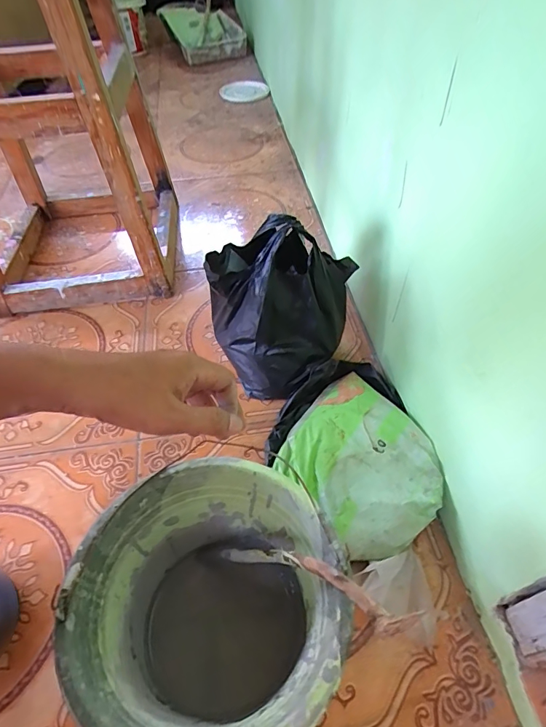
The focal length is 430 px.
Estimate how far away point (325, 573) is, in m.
0.393
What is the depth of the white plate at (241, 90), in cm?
155.7
